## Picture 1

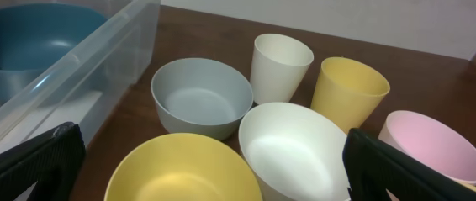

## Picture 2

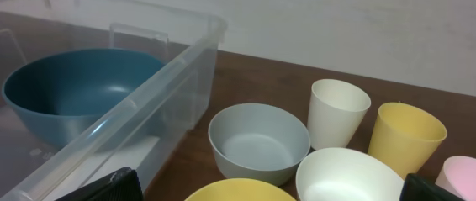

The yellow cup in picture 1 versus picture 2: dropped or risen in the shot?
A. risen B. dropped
A.

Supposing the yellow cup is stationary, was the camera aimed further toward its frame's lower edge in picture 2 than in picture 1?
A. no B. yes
A.

